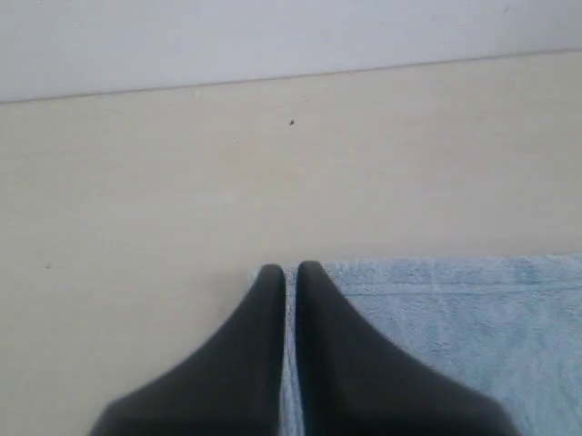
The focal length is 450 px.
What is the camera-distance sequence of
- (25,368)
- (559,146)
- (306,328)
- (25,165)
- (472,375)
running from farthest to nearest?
1. (25,165)
2. (559,146)
3. (25,368)
4. (472,375)
5. (306,328)

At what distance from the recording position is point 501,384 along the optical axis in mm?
278

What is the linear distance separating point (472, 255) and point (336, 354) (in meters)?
0.28

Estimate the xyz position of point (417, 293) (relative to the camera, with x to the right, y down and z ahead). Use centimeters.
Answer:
(8.8, 6.6, 30.7)

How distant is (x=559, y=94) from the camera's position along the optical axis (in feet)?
1.25

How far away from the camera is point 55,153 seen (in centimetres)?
40.0

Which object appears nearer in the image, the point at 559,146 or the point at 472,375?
the point at 472,375

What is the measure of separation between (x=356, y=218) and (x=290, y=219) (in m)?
0.05

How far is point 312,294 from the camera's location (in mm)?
96

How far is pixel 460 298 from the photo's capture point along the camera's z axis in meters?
0.30

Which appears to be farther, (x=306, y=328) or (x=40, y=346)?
(x=40, y=346)

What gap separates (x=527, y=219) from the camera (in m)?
0.33

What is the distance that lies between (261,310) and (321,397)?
2.8 centimetres

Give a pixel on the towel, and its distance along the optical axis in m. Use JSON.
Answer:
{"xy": [473, 310], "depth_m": 0.300}

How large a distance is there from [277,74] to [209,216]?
0.449 feet

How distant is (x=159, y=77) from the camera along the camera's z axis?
0.38m

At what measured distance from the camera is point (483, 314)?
0.978 feet

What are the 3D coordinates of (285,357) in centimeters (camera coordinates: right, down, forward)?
(-0.2, 10.5, 29.6)
